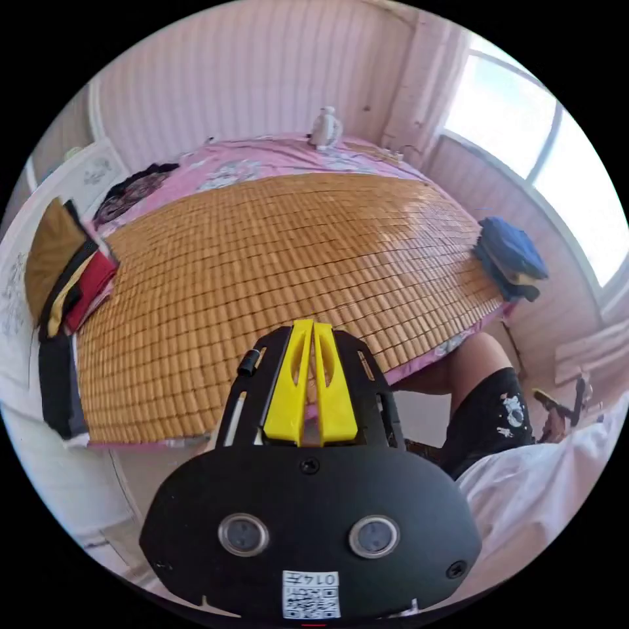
Is point <238, 282> or the bed at <393, 216> the nearer one?

Closer: point <238, 282>

closest to cam between point <273, 253> and point <396, 212>?

That's point <273, 253>.

Give the depth of point <358, 330> relative to the camera.

I'd estimate 45.1 centimetres.

Compute the norm of the vector from the bed at <393, 216> to the woven bamboo mat at <282, 262>.

~57.5 centimetres

Checking: how far is point <253, 171> from my camera right now?

Roughly 81.8 centimetres from the viewpoint.

